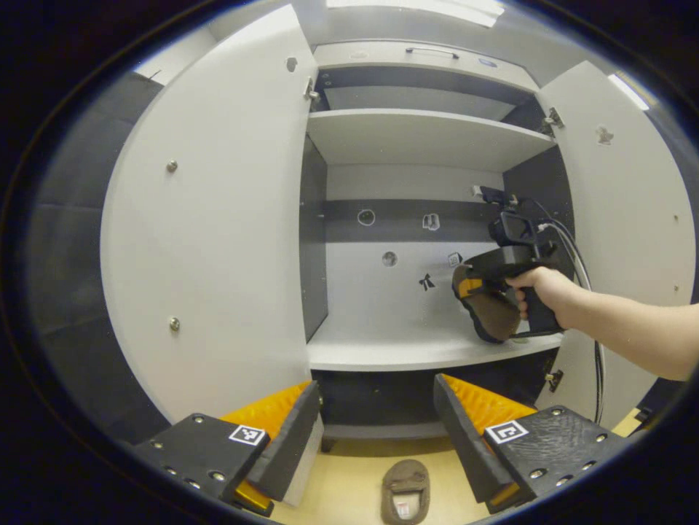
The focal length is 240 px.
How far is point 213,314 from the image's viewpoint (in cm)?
13.9

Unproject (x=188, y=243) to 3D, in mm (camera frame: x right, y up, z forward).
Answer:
(-99, 14, 117)

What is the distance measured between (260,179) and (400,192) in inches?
15.33

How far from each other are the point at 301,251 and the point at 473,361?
330 millimetres

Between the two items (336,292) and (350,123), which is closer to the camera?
(350,123)

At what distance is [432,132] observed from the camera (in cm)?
33.3

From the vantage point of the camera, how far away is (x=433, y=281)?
526 millimetres

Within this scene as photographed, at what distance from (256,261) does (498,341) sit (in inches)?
14.64

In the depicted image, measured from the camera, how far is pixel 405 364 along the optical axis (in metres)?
0.292

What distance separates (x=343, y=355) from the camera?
0.333 metres

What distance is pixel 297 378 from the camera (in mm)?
276

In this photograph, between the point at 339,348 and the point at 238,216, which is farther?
the point at 339,348

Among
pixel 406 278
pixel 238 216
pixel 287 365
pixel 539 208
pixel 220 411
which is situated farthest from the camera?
pixel 406 278

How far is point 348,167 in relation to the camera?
525 millimetres

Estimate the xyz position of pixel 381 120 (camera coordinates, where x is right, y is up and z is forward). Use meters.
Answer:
(0.047, 0.264, 0.312)

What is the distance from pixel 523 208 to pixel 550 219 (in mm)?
104

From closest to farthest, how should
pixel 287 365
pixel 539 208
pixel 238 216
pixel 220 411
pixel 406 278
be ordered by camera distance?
pixel 220 411 < pixel 238 216 < pixel 287 365 < pixel 539 208 < pixel 406 278

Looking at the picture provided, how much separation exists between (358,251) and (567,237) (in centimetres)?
45.1

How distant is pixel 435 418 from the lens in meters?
0.328

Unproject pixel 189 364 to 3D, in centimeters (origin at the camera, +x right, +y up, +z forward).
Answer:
(-10.1, -7.0, 10.5)

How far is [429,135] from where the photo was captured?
34.7 cm

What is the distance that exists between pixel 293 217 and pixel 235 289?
15.8 centimetres

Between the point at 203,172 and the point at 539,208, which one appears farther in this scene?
the point at 539,208
